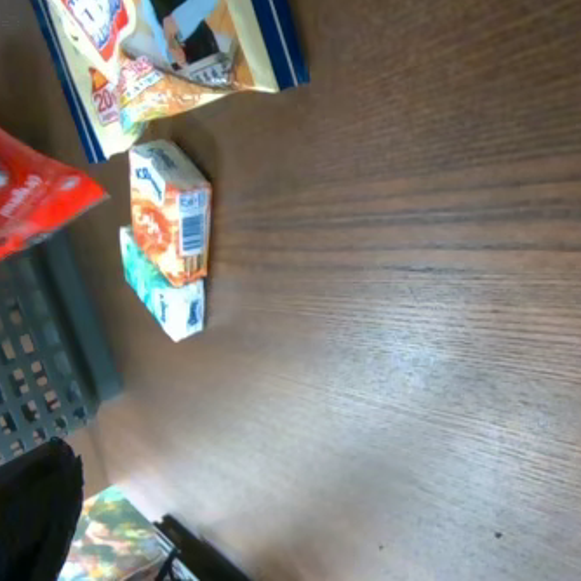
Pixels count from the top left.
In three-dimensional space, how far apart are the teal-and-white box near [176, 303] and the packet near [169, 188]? 8.9 cm
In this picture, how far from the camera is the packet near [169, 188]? 30.9 cm
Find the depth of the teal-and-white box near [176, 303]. 36.6 cm
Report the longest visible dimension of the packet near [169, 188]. 8.6 cm
